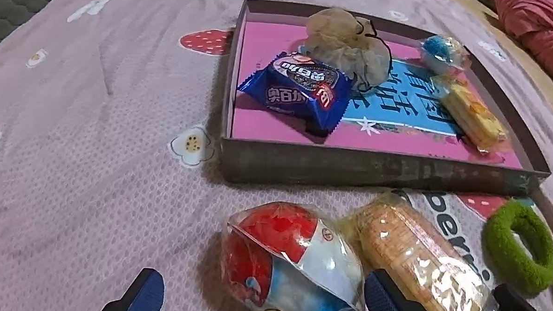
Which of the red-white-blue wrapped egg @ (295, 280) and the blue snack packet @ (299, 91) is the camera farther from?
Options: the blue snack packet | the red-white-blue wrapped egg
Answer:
the blue snack packet
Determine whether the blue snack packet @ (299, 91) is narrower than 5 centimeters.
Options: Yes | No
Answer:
No
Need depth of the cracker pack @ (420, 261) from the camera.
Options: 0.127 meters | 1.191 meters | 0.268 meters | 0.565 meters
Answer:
0.127 meters
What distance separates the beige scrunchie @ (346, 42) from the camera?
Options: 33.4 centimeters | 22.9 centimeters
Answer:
22.9 centimeters
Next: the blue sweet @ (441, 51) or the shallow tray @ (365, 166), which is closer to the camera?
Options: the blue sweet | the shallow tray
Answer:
the shallow tray
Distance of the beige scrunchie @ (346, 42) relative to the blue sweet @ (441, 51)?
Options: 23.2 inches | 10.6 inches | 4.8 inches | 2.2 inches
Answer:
4.8 inches
